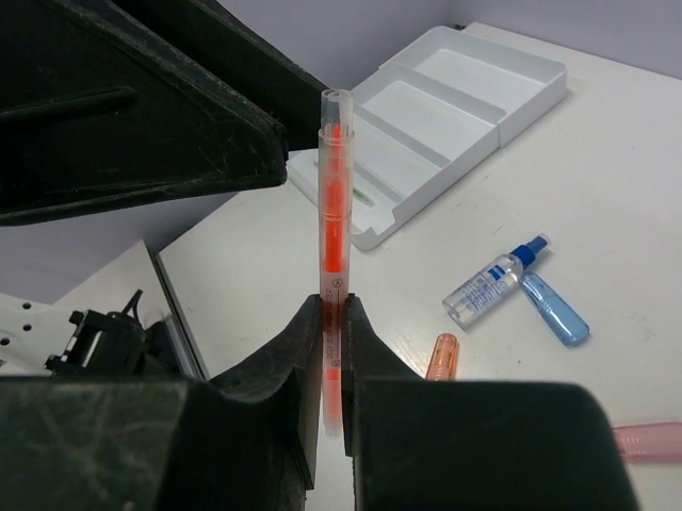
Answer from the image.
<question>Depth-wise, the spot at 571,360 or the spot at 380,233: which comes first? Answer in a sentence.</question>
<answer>The spot at 571,360 is closer.</answer>
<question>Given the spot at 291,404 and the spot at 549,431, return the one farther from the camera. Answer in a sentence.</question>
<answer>The spot at 291,404 is further away.</answer>
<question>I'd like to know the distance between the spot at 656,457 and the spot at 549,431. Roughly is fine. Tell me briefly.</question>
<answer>About 386 mm.</answer>
